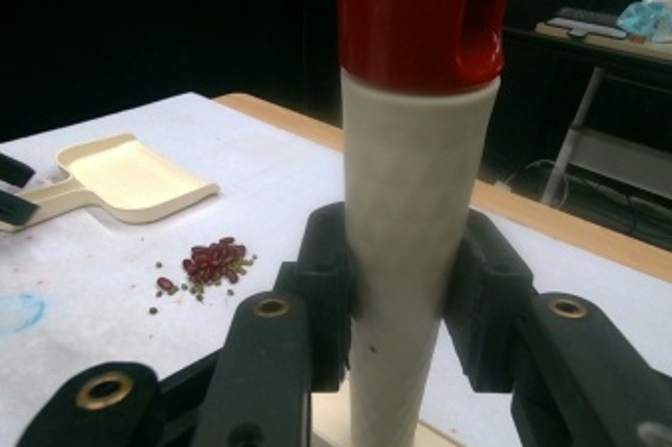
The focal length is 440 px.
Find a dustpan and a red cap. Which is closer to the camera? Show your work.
Dustpan: at (124, 180), depth ≈ 47.5 cm
Red cap: at (421, 32), depth ≈ 5.5 cm
Comparison: 5.5 < 47.5
Closer to the camera: red cap
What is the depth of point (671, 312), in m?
0.38
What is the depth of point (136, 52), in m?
1.19
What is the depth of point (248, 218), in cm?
43.7
